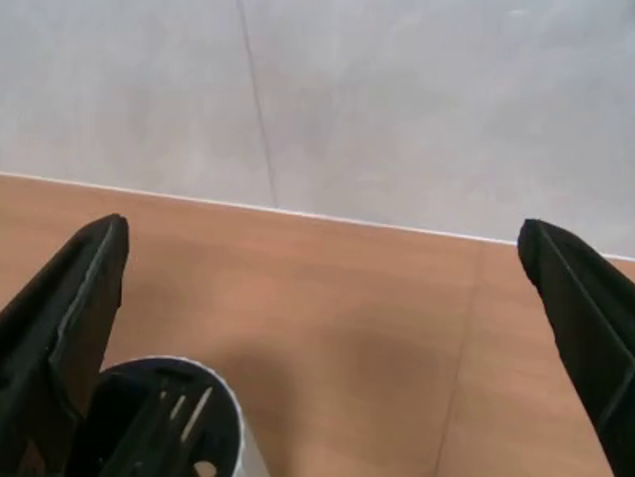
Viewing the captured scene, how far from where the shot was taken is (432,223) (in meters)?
0.730

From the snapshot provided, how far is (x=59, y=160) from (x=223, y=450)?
2.645 feet

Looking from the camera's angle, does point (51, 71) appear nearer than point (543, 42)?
No

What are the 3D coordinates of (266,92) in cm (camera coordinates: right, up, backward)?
(-6.9, 19.3, -68.7)

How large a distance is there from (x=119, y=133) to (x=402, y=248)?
49.3cm

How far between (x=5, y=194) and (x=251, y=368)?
697 mm

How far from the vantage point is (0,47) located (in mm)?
811

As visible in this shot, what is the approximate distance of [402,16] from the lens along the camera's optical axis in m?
0.568

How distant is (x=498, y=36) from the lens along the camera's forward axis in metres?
0.547

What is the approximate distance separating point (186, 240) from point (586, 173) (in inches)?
21.55

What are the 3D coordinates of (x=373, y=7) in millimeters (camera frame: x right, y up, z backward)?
(59, 251, -572)

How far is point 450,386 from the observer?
547 millimetres

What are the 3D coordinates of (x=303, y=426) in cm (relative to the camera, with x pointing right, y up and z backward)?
(-1.6, -19.1, -52.7)

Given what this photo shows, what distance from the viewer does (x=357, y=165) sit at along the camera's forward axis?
2.332ft

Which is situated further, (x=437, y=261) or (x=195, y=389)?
(x=437, y=261)

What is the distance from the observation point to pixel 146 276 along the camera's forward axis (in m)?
0.743

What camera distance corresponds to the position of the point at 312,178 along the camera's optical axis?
755mm

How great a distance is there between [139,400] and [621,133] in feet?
1.774

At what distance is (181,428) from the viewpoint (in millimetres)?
320

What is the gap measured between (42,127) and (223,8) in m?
0.466

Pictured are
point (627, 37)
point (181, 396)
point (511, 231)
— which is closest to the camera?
point (181, 396)

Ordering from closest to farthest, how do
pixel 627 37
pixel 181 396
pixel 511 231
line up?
pixel 181 396
pixel 627 37
pixel 511 231

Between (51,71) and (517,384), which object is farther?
(51,71)
